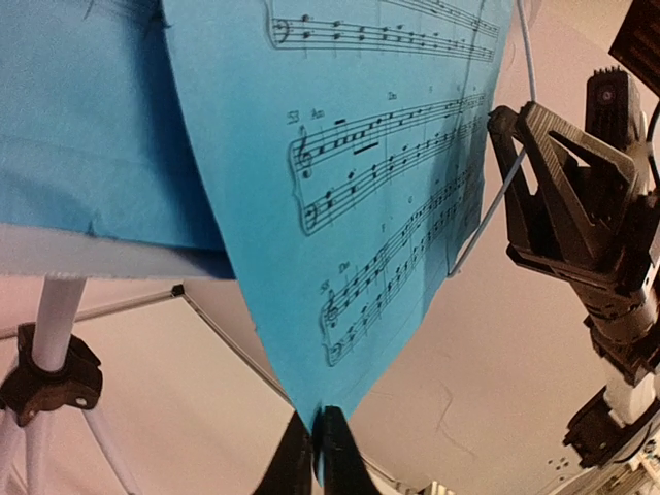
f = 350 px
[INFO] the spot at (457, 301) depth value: 59.7 centimeters.
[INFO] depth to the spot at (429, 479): 62.6 centimeters.
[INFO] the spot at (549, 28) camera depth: 49.1 centimeters.
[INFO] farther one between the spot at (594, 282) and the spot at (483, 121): The spot at (483, 121).
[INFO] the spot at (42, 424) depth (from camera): 14.0 centimeters.
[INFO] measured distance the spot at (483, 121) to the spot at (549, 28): 58.5 centimeters.
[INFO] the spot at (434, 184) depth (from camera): 13.5 centimeters.
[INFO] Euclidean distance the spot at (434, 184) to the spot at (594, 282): 10.1 centimeters.
